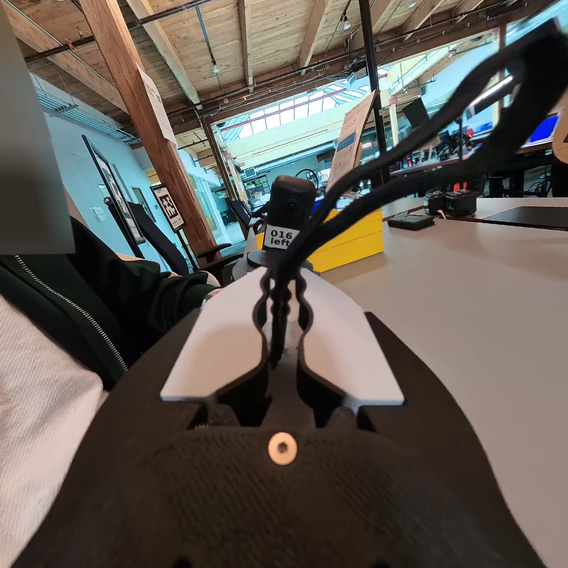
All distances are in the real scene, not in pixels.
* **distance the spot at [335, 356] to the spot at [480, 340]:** 0.25 m
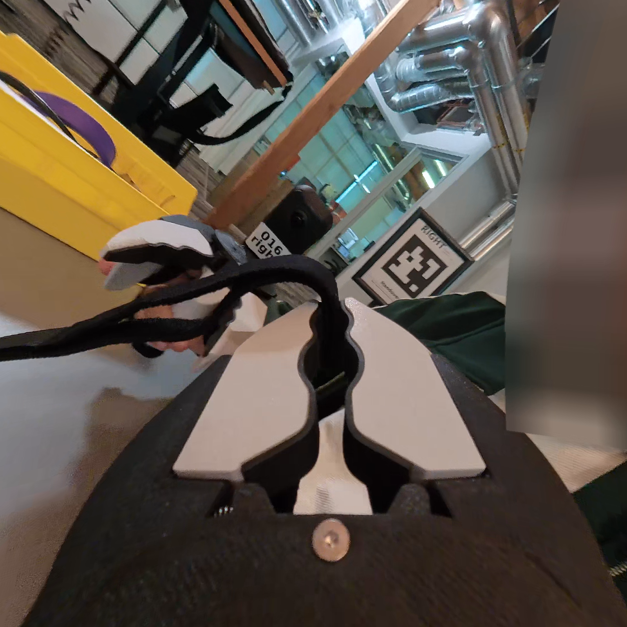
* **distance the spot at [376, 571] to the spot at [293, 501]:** 0.31 m
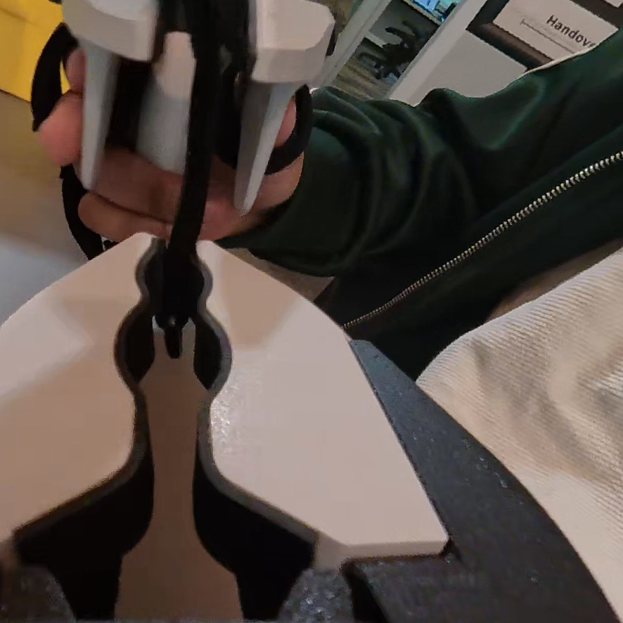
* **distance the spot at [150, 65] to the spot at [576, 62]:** 0.32 m
